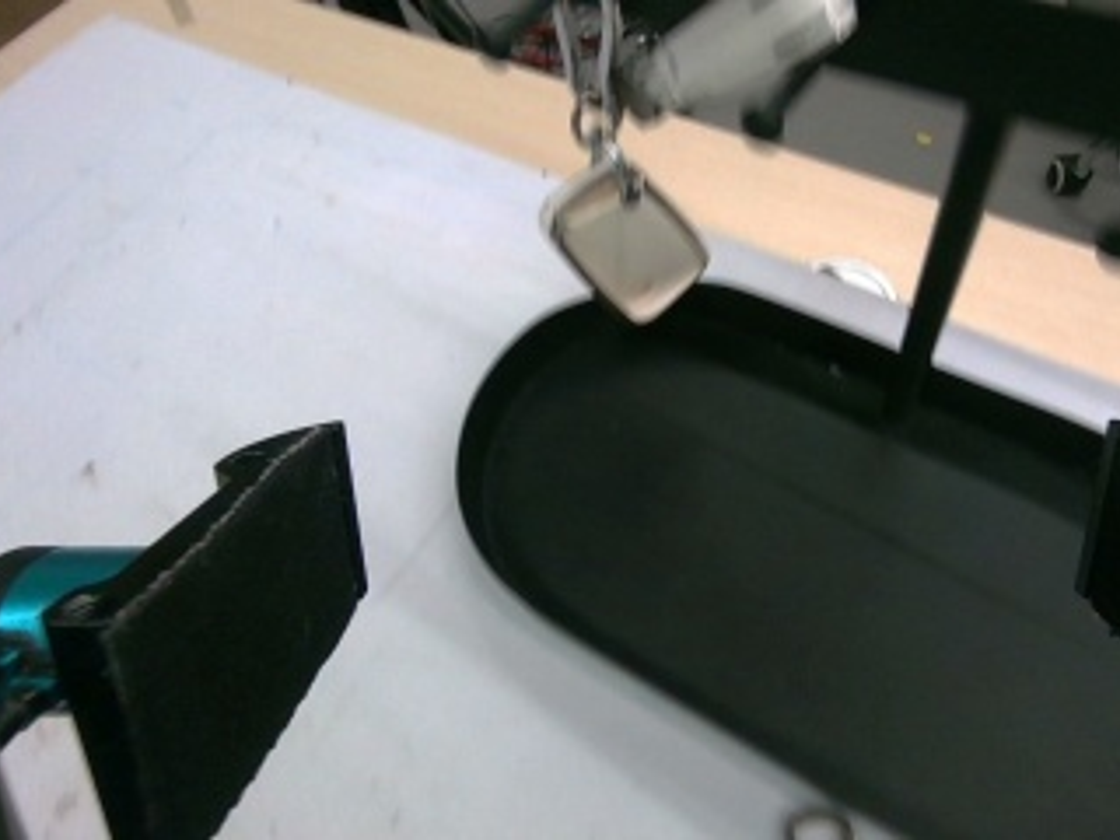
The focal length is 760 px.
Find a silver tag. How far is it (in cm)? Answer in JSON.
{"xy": [628, 243], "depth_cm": 25.4}
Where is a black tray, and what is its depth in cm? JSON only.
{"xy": [810, 558], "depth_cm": 28.8}
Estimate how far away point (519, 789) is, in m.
0.26
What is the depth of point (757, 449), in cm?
31.2
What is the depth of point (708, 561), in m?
0.29
